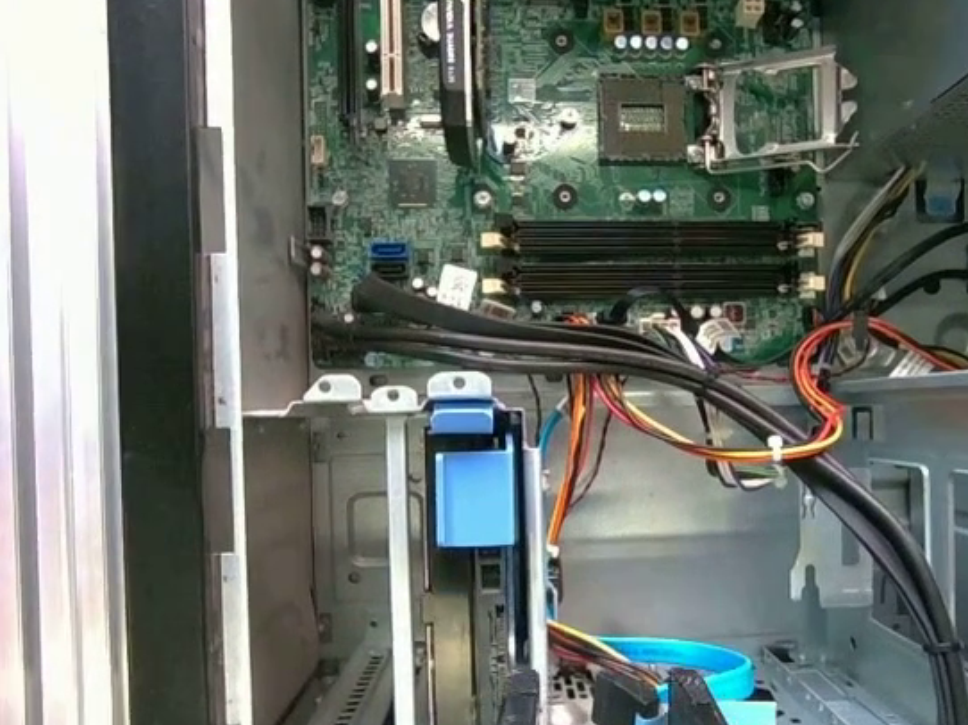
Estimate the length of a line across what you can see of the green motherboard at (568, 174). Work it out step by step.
Physical span ≈ 24.2 cm
Edge pixels: (309, 174), (815, 174)
Apparent span = 815 − 309 = 506 px
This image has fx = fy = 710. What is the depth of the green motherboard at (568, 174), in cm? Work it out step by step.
Depth = focal length × physical span ÷ apparent span = 710 × 24.2 ÷ 506 = 34.0 cm
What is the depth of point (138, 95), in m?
0.170
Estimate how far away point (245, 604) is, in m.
0.181
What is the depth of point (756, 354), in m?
0.346
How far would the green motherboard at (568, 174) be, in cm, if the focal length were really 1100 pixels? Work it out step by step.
Depth = focal length × physical span ÷ apparent span = 1100 × 24.2 ÷ 506 = 52.6 cm
